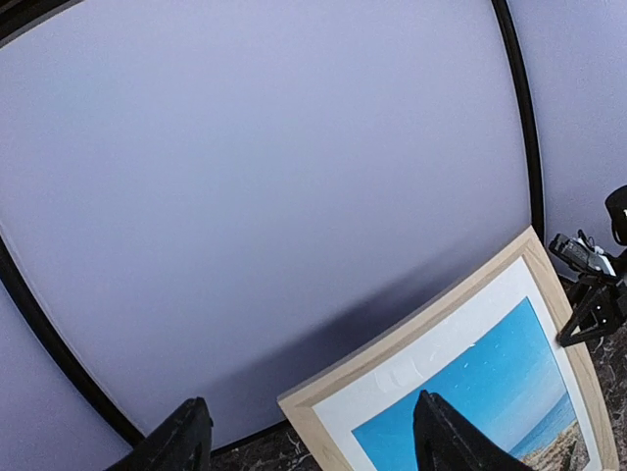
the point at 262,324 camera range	638 mm
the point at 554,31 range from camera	541 mm
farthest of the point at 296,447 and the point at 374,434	the point at 296,447
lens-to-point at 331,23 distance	527 mm
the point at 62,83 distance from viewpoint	406 mm
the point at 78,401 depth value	496 mm
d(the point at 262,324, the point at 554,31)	951 mm
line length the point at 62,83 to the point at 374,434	654 mm
